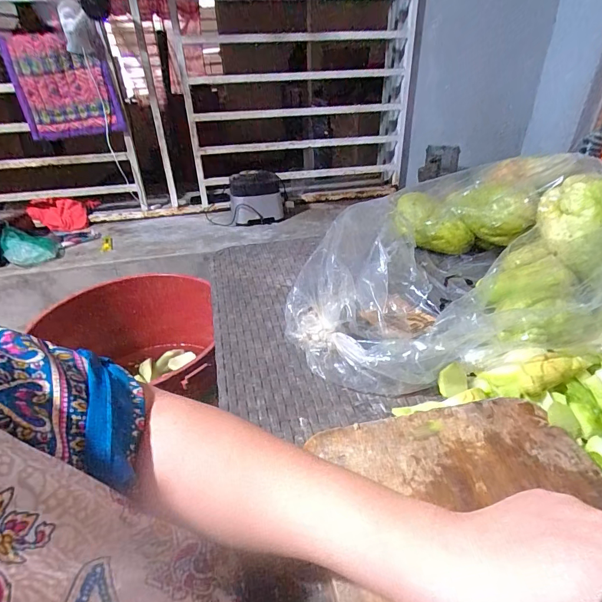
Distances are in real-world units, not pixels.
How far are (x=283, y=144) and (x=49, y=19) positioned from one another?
838 mm

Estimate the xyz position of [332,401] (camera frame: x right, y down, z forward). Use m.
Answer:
(0.034, 0.109, 0.415)

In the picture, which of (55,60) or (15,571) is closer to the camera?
(15,571)

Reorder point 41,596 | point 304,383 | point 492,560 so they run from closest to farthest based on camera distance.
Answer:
point 41,596, point 492,560, point 304,383

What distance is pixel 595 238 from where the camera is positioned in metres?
0.45

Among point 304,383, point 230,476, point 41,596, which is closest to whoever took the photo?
point 41,596

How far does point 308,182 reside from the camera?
1.83 m

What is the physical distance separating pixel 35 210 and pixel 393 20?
155.8 cm

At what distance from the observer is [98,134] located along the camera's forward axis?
1.38 m

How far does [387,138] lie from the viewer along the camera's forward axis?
1.76 metres

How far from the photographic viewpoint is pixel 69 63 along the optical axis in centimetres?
120.7

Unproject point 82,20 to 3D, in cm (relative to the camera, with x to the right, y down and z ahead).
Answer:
(-61.7, -78.9, 108.3)

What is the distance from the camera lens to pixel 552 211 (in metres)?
0.48

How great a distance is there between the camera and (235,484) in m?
0.23

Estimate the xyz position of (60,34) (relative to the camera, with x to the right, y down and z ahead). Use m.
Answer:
(-0.700, -0.777, 1.119)

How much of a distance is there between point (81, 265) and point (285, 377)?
43.36 inches

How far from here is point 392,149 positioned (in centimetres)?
178.2

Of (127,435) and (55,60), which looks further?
(55,60)

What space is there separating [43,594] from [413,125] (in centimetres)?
189.8

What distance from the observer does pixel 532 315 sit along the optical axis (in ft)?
1.38

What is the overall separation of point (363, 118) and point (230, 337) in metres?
1.54

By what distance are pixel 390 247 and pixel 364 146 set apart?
136.3 centimetres

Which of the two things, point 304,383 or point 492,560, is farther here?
point 304,383
